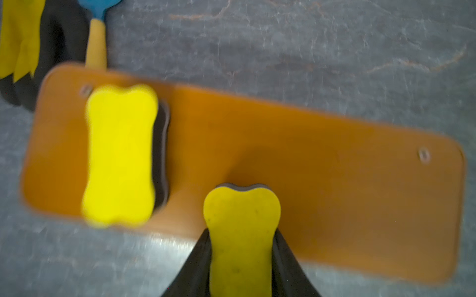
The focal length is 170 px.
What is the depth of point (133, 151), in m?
0.095
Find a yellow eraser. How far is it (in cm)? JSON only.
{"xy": [121, 110], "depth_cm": 9.6}
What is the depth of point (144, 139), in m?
0.096
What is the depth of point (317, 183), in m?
0.115
